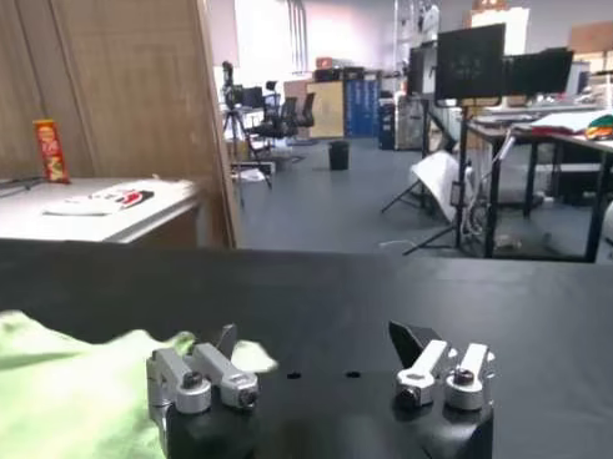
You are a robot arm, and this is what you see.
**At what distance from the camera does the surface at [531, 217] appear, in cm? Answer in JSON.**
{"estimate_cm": 308.0}

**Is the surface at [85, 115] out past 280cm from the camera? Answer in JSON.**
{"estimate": false}

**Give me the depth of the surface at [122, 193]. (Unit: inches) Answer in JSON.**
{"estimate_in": 42.1}

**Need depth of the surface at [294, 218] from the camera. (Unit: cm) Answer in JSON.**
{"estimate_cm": 346.5}

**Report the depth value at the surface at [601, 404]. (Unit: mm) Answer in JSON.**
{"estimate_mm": 323}

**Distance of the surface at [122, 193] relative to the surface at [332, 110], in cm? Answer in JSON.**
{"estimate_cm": 651.9}

